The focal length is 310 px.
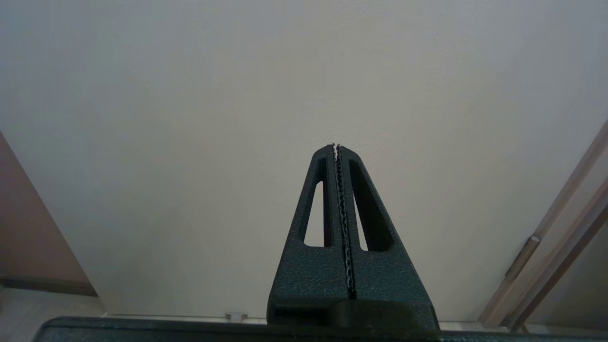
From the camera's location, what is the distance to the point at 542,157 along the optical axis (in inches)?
18.89

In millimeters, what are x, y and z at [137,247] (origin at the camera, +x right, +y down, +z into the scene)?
(-335, 151, 615)

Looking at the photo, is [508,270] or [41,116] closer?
[41,116]

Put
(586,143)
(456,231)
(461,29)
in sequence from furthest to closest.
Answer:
1. (456,231)
2. (586,143)
3. (461,29)

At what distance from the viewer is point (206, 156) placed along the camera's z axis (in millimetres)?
487

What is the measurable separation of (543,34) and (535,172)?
8.78 inches

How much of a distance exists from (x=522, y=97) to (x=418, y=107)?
14.3cm

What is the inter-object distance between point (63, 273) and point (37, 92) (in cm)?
51.9

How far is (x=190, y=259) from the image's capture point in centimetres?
63.3

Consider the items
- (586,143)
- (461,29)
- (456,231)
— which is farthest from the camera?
(456,231)

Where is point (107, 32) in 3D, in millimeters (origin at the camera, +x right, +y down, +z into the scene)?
(-246, -175, 381)

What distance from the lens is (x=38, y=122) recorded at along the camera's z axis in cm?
45.7

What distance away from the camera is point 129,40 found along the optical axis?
38.6 centimetres

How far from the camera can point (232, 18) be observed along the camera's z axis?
37.0 centimetres

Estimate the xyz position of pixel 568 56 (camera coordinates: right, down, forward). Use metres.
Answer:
(0.338, -0.149, 0.391)

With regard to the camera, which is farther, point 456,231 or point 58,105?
point 456,231

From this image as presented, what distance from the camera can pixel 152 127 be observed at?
0.457m

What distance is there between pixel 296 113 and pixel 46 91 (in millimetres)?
352

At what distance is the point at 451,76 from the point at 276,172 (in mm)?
290

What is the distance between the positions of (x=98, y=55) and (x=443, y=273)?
723 mm

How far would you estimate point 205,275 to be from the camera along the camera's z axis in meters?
0.665

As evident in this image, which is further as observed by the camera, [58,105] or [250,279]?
[250,279]

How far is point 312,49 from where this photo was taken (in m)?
0.391
